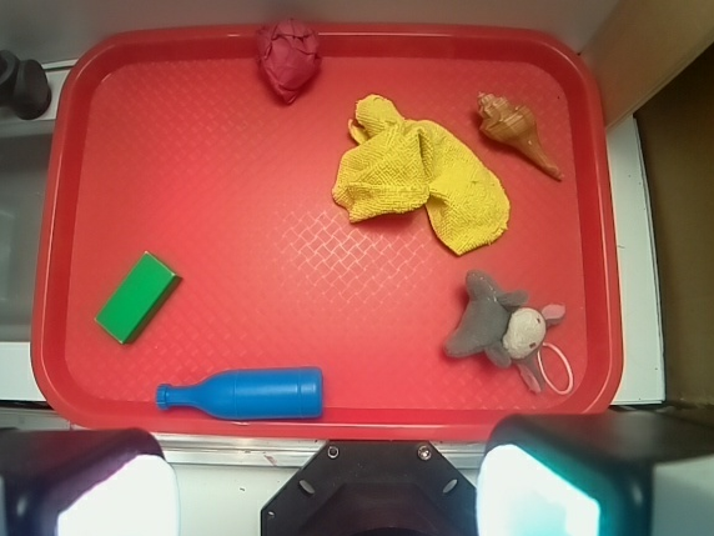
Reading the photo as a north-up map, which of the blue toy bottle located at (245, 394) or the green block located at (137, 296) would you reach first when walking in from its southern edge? The blue toy bottle
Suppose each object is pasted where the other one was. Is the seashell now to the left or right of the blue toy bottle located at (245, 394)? Left
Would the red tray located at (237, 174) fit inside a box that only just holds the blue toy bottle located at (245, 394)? No
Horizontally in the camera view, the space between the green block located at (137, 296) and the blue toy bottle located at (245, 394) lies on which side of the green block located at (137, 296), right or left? Right
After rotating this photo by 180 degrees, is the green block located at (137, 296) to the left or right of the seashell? Right
